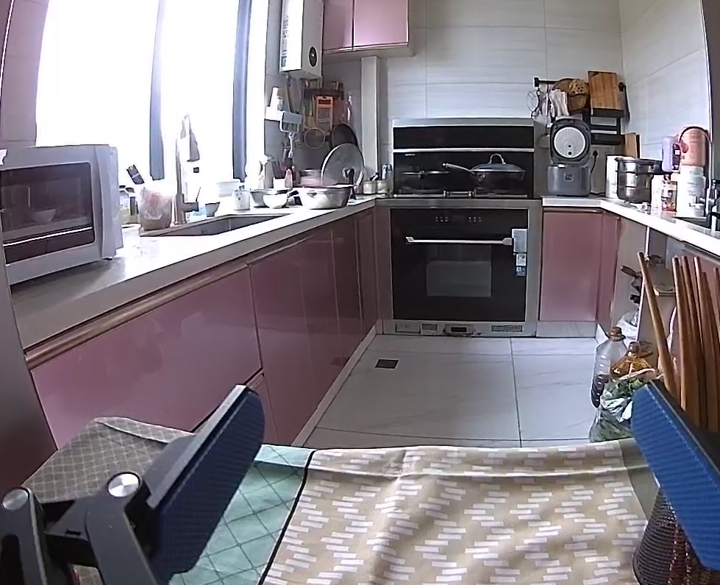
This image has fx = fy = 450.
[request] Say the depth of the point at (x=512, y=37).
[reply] about 2480 millimetres
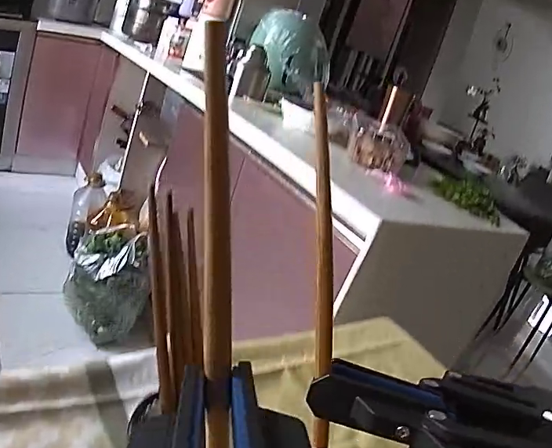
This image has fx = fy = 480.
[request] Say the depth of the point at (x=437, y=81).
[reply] about 4409 millimetres
